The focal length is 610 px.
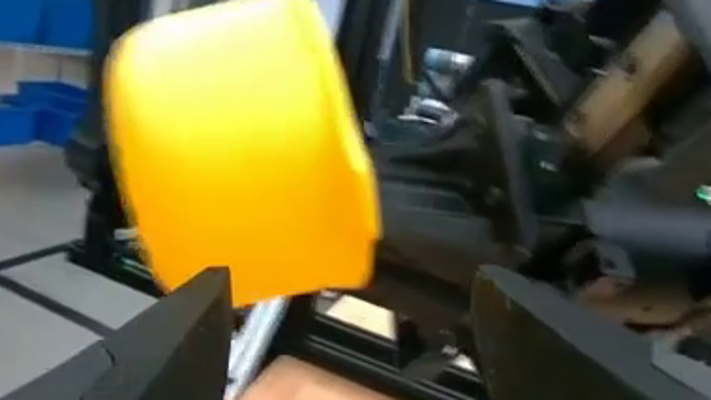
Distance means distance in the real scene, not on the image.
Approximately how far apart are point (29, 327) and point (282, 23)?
90.26 inches

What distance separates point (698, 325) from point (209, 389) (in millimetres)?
179

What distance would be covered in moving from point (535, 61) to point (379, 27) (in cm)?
31.0

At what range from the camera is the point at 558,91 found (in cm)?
20.9

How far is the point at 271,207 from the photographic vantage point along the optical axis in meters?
0.14

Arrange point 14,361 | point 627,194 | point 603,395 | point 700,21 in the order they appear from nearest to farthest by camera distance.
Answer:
point 603,395 < point 700,21 < point 627,194 < point 14,361

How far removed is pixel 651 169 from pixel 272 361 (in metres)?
0.47

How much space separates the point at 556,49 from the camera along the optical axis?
217 mm

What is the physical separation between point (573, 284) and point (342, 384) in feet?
1.38

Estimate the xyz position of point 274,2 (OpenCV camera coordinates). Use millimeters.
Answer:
(-20, -48, 147)

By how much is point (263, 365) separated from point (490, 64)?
412 millimetres

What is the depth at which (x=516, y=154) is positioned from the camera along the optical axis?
17.0 cm

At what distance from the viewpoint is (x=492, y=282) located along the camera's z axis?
0.329 feet

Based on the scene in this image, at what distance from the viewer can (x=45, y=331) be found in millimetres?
2063

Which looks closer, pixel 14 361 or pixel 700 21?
pixel 700 21

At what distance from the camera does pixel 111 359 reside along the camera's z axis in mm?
67

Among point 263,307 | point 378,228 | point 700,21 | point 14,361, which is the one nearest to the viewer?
point 700,21

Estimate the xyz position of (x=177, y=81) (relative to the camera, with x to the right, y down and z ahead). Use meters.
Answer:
(-0.042, -0.028, 0.138)

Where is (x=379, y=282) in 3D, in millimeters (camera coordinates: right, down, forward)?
(7, 26, 192)

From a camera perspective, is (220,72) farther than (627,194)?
No

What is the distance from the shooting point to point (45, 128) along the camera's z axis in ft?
9.98

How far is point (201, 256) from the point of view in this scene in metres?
0.14
